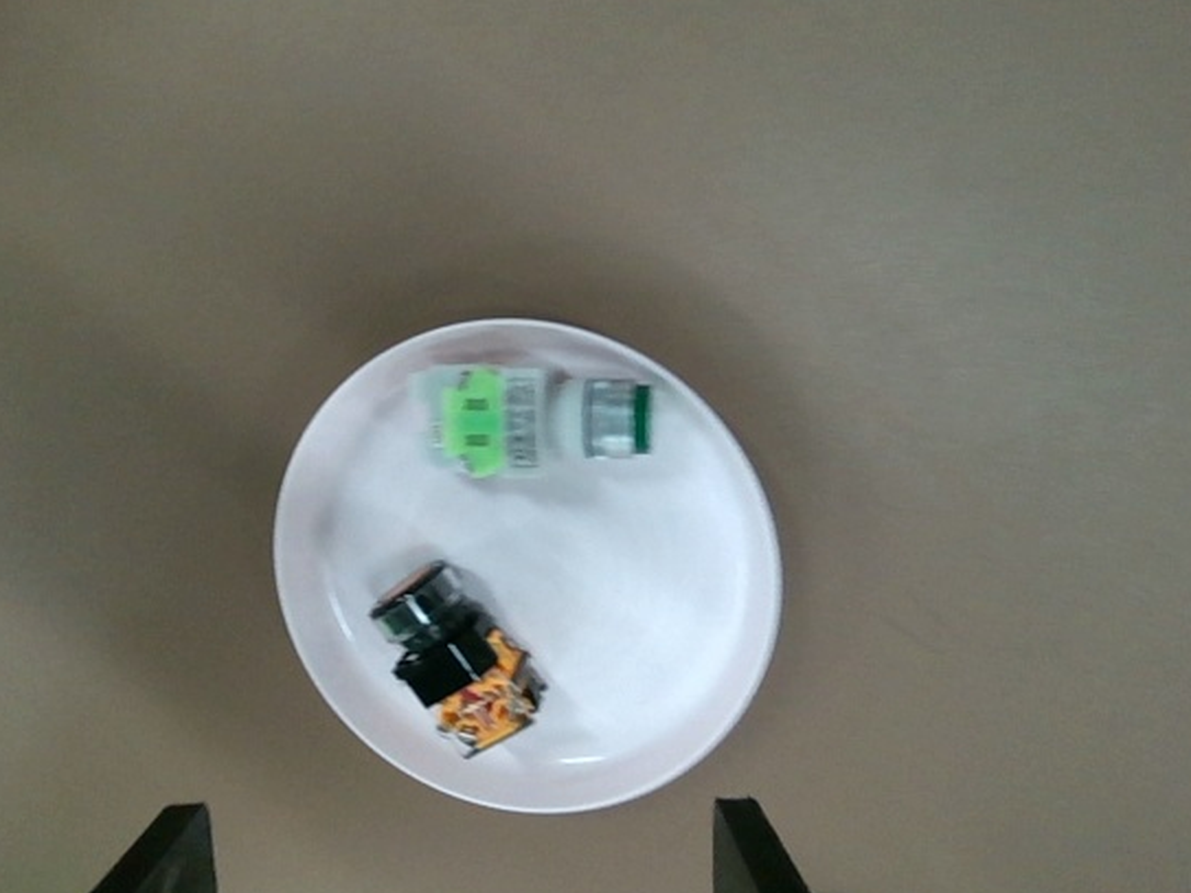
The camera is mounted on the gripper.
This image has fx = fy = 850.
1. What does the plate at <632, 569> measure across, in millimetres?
The plate at <632, 569> is approximately 184 millimetres in width.
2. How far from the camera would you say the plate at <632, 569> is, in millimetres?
From the lens, the plate at <632, 569> is about 307 millimetres away.
